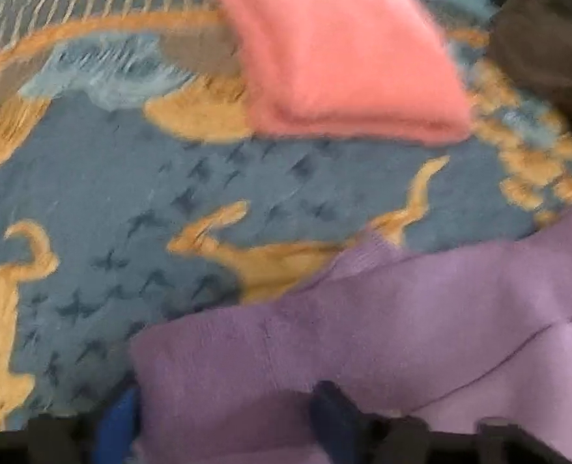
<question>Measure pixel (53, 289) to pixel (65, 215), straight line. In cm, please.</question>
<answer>4.2</answer>
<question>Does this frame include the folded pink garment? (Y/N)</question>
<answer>Y</answer>
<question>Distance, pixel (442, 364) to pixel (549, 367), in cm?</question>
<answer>5.2</answer>
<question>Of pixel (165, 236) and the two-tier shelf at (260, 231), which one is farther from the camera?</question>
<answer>not in this picture</answer>
